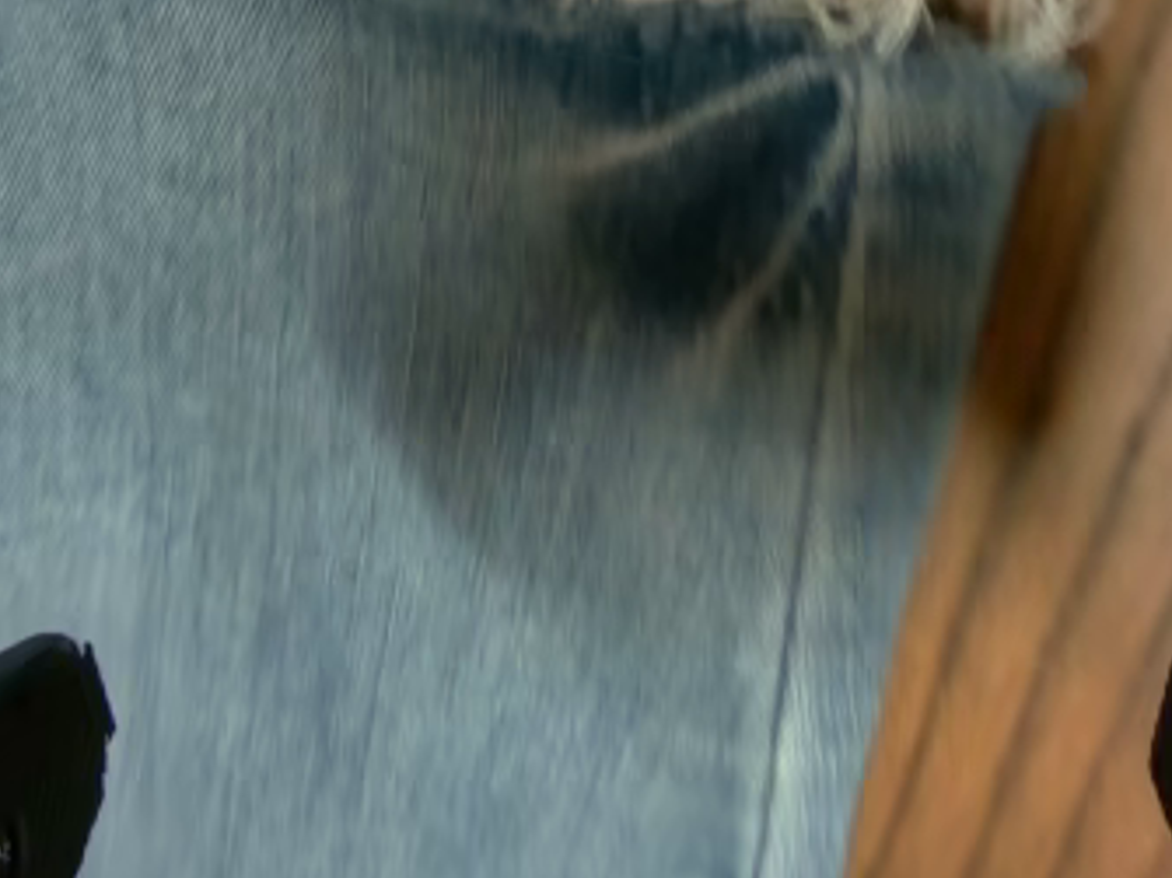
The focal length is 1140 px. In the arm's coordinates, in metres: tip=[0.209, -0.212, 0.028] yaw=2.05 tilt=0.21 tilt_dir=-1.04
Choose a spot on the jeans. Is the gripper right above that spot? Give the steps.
Jeans: pixel (397, 302)
Spot straight below the gripper: (701, 453)
Offset right in the image ≈ -0.035 m
Offset up in the image ≈ 0.015 m
Image right, in the arm's axes = (cos(yaw), sin(yaw)) = (cos(2.05), sin(2.05)) = (-0.461, 0.887)
Image up, in the arm's axes = (-sin(yaw), cos(yaw)) = (-0.887, -0.461)
Move = offset right × image right + offset up × image up = -0.035 × (-0.461, 0.887) + 0.015 × (-0.887, -0.461) = (0.003, -0.038) m
New position = tip + move = (0.209, -0.212) + (0.003, -0.038) = (0.212, -0.250) m
Length of the move = √(0.003² + (-0.038)²) = 0.038 m
Lined up (within 0.02 m)? 0.038 ≥ 0.02, so no
